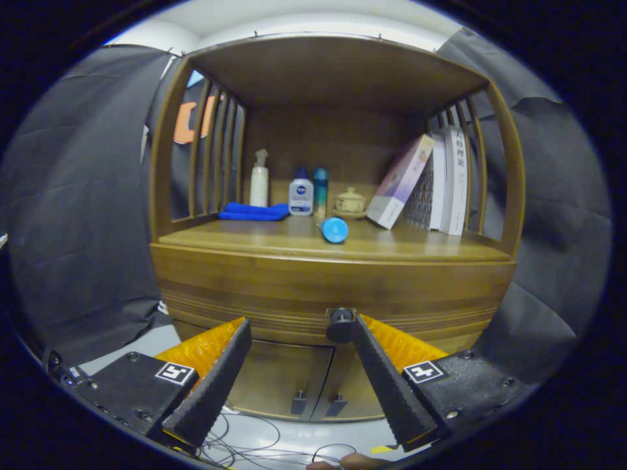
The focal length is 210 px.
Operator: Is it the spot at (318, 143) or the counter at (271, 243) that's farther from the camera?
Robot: spot at (318, 143)
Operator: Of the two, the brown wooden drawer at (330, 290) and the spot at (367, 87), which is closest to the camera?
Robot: brown wooden drawer at (330, 290)
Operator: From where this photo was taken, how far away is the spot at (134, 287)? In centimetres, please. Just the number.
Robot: 79.8
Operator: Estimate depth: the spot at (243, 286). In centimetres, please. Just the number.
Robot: 22.9
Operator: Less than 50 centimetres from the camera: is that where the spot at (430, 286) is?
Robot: Yes
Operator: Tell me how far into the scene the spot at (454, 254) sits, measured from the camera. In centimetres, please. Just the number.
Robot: 22.1
